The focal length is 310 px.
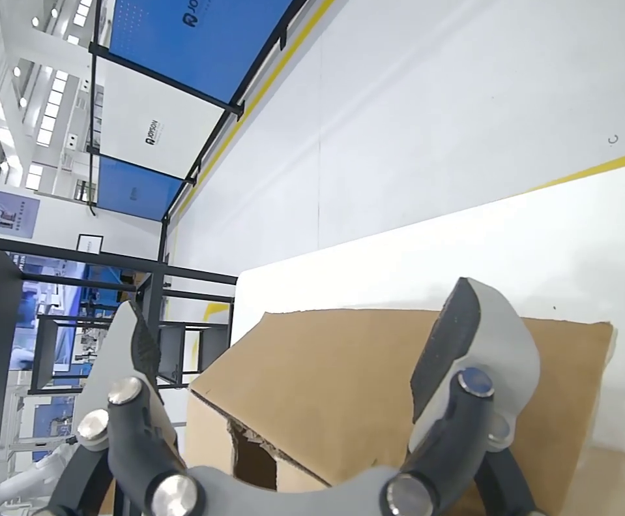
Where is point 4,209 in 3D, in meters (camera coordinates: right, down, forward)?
(-3.063, -0.471, 2.963)

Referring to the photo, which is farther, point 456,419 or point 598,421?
point 598,421

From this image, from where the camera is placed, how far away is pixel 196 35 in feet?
7.107

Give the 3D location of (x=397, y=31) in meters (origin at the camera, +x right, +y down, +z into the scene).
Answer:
(0.358, -0.958, 1.348)

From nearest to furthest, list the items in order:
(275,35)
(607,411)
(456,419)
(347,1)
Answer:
1. (456,419)
2. (607,411)
3. (347,1)
4. (275,35)

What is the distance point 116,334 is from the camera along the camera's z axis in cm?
9.6

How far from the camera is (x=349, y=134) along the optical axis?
147.9 centimetres

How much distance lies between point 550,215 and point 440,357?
0.189 meters

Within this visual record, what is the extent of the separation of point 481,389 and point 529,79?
3.545 feet

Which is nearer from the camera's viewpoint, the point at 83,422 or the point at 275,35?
the point at 83,422

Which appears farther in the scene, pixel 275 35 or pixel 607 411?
pixel 275 35

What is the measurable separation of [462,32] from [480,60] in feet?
0.540

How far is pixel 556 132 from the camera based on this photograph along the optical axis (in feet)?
2.527

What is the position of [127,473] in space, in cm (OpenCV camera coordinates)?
(-3.8, 4.4, 6.0)

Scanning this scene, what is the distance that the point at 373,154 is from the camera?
4.346ft

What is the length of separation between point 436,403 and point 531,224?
0.201m

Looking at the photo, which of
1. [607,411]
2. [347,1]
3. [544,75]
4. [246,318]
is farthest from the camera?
[347,1]

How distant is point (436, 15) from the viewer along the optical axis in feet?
3.867

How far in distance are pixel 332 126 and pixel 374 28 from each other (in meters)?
0.483

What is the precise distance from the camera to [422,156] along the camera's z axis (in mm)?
1108

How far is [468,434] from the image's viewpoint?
64mm

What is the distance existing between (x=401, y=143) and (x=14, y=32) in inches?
205.21

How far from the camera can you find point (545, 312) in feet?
0.678
